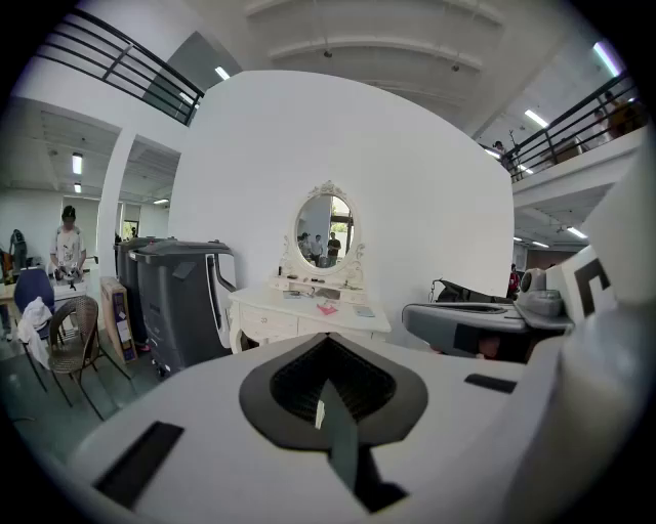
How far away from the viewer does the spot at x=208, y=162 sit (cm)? Approximately 132.2 cm
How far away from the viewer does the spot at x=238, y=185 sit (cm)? Approximately 124.7 cm
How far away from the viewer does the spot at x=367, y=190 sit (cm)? Approximately 105.3 cm
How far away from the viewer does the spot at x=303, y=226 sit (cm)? Approximately 118.1 cm
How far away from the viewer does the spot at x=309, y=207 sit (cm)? Approximately 115.6 cm
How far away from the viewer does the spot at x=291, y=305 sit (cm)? Approximately 87.2 cm
